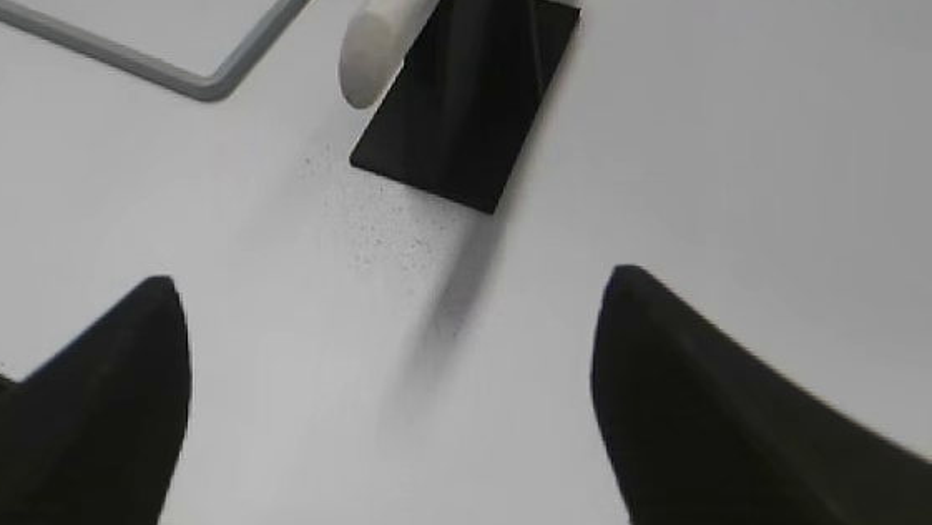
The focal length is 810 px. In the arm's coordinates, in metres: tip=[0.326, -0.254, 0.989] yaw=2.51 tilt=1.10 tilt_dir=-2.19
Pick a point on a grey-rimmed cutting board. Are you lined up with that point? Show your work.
Grey-rimmed cutting board: pixel (226, 72)
Where the gripper would land if it went straight down: below the picture
Error right in the picture: about -0.090 m
Error up in the picture: about 0.260 m
Picture right, in the arm's axes = (cos(yaw), sin(yaw)) = (cos(2.51), sin(2.51)) = (-0.807, 0.590)
Picture up, in the arm's axes = (-sin(yaw), cos(yaw)) = (-0.590, -0.807)
Move = error right * picture right + error up * picture up = -0.090 * (-0.807, 0.590) + 0.260 * (-0.590, -0.807) = (-0.081, -0.263) m
New position = tip + move = (0.326, -0.254) + (-0.081, -0.263) = (0.245, -0.517) m
Length of the move = sqrt((-0.081)^2 + (-0.263)^2) = 0.275 m
Lined up (within 0.02 m)? 0.275 >= 0.02, so no
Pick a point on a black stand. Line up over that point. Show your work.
Black stand: pixel (475, 113)
Where the gripper would land if it went straight down: below the picture
Error right in the picture: about 0.041 m
Error up in the picture: about 0.225 m
Picture right, in the arm's axes = (cos(yaw), sin(yaw)) = (cos(2.51), sin(2.51)) = (-0.807, 0.590)
Picture up, in the arm's axes = (-sin(yaw), cos(yaw)) = (-0.590, -0.807)
Move = error right * picture right + error up * picture up = 0.041 * (-0.807, 0.590) + 0.225 * (-0.590, -0.807) = (-0.166, -0.157) m
New position = tip + move = (0.326, -0.254) + (-0.166, -0.157) = (0.160, -0.411) m
Length of the move = sqrt((-0.166)^2 + (-0.157)^2) = 0.228 m
Already lined up (within 0.02 m)? 0.228 >= 0.02, so no
